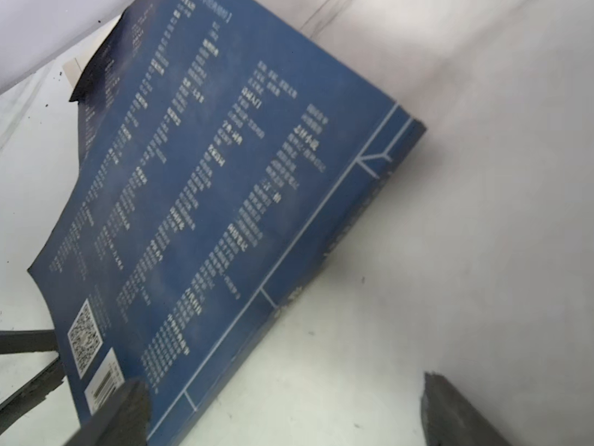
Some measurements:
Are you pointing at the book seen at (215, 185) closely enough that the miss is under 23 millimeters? No
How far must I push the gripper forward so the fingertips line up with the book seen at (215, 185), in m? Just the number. 0.063
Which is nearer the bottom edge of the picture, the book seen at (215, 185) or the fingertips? The fingertips
